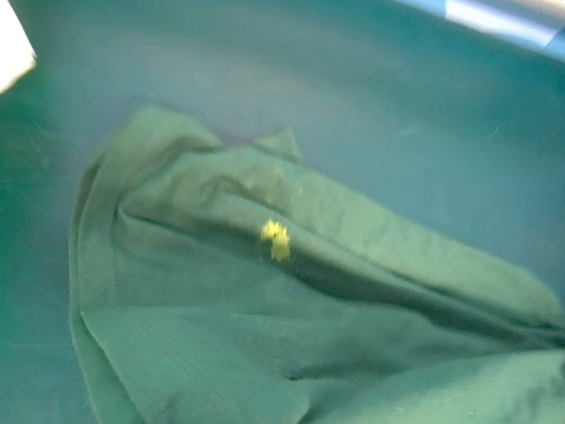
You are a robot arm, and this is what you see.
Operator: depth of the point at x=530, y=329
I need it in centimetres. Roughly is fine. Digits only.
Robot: 28
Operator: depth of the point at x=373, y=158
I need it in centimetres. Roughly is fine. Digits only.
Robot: 32
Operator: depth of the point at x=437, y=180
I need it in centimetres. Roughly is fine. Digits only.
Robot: 34
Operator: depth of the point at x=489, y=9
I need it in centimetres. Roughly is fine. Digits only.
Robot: 41
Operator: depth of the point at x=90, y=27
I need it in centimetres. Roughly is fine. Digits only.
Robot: 27
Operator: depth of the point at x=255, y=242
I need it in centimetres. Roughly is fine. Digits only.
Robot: 24
